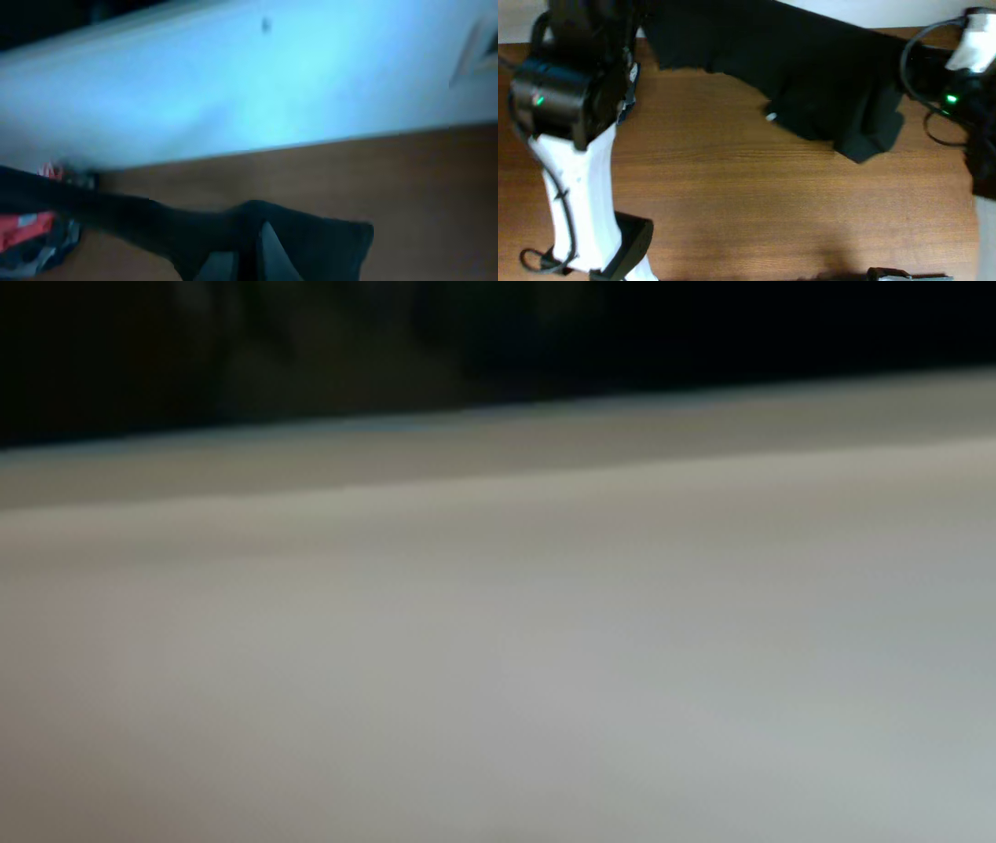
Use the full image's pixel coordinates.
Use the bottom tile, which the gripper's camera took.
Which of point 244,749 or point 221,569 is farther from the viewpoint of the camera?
point 244,749

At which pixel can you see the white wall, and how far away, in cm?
(690,682), 51.4 cm

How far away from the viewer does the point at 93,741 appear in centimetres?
58.5

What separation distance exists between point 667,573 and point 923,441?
11.2cm

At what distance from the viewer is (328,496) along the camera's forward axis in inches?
19.02

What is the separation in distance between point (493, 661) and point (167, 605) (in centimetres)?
14.3

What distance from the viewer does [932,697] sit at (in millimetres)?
501

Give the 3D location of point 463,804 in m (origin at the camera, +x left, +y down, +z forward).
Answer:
(0.016, 0.118, 0.580)

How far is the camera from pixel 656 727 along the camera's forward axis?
533mm

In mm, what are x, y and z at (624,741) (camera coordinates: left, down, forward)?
(-59, 83, 542)

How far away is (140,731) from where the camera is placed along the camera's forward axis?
57.5 centimetres

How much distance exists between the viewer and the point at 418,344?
499 mm

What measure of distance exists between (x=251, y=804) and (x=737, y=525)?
28.9 cm

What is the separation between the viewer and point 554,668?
518 mm

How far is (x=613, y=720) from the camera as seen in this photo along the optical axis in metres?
0.533

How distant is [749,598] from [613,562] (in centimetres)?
5.8

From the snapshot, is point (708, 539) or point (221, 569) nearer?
point (708, 539)

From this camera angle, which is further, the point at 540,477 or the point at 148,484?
the point at 148,484
